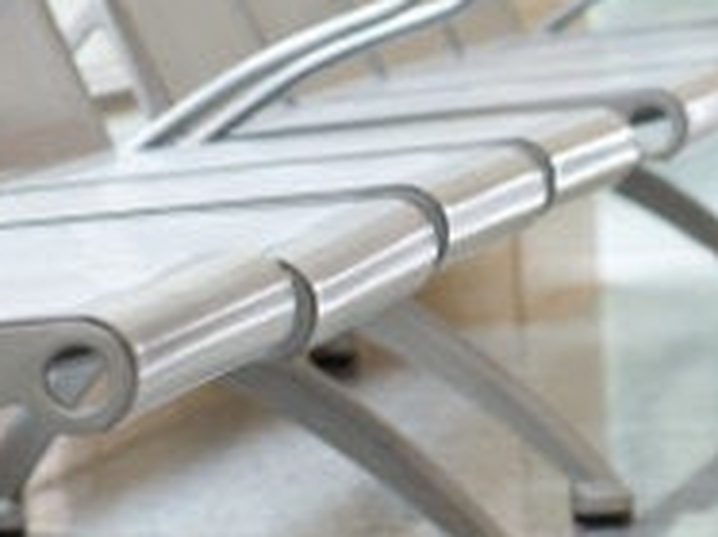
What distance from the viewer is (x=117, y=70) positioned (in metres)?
6.39

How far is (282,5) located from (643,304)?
178 centimetres

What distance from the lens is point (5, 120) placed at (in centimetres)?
455

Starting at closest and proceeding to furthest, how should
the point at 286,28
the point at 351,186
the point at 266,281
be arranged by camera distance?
the point at 266,281 < the point at 351,186 < the point at 286,28

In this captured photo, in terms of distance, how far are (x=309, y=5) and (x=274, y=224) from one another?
2181 mm

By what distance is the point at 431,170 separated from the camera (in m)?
4.07

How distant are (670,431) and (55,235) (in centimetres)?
215

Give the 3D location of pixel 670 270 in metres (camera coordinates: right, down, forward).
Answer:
(0.57, 0.00, 7.85)

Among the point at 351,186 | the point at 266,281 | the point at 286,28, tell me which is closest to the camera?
the point at 266,281

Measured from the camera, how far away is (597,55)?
596 cm

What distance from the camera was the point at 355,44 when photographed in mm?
4680

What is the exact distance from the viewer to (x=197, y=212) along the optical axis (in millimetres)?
3835

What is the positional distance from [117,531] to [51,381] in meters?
2.17

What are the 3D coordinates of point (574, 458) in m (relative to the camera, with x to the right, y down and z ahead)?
(0.25, 0.22, 4.97)

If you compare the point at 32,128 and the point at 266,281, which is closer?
the point at 266,281

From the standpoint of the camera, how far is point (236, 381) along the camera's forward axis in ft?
14.6

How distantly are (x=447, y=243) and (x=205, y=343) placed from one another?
0.79 metres

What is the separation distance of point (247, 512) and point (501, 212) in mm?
1190

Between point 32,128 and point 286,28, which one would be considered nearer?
point 32,128

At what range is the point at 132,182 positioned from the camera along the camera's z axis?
4285mm

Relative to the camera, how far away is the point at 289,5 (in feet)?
18.8

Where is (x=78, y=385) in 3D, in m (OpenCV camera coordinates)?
(-0.20, 0.08, 3.02)

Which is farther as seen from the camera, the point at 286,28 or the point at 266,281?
the point at 286,28
